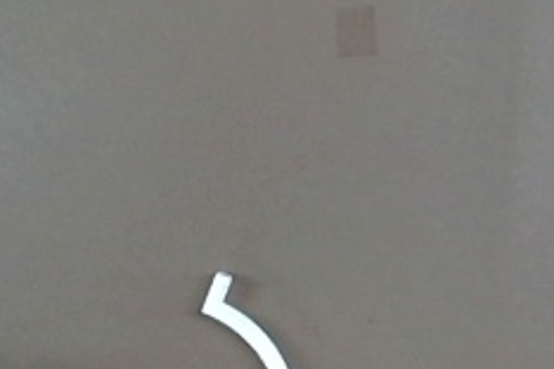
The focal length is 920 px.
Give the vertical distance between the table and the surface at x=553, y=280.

0.0 centimeters.

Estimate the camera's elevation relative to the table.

56.1 centimeters.

